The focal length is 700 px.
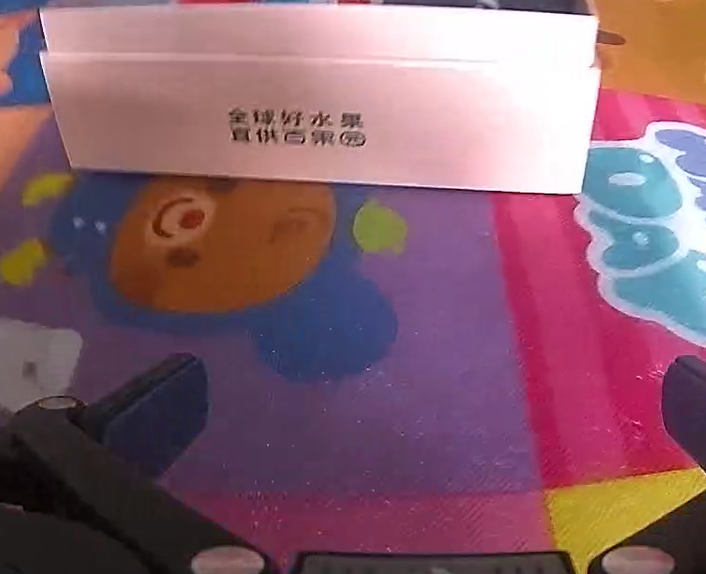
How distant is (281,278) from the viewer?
0.222 metres

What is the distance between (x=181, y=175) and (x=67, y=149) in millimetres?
51

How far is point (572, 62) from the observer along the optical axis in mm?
202

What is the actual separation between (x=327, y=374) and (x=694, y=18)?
0.343m

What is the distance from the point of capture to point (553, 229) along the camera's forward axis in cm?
22.9

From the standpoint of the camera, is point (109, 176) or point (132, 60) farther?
point (109, 176)

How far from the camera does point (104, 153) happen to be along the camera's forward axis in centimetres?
26.0

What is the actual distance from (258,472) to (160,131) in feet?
0.452

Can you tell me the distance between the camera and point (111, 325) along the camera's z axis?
8.24 inches

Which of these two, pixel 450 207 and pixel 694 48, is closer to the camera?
pixel 450 207

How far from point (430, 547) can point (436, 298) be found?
0.081m

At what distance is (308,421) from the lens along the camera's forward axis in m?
0.182

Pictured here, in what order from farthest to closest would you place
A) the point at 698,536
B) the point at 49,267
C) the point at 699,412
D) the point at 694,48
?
the point at 694,48 > the point at 49,267 > the point at 699,412 > the point at 698,536

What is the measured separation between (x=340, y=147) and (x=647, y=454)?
14.3cm

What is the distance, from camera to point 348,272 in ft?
0.726

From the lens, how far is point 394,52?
8.32 inches

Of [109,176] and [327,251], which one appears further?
[109,176]

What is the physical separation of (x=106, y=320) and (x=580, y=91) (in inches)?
6.60

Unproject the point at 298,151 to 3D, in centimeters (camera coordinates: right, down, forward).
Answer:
(-2.0, -4.8, 24.4)

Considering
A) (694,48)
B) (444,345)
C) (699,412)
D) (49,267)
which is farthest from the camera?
(694,48)

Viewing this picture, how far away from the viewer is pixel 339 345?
201mm

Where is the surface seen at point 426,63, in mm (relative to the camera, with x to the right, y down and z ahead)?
(23, -71, 212)

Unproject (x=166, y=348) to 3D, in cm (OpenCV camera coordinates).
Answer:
(-5.5, 1.9, 20.2)
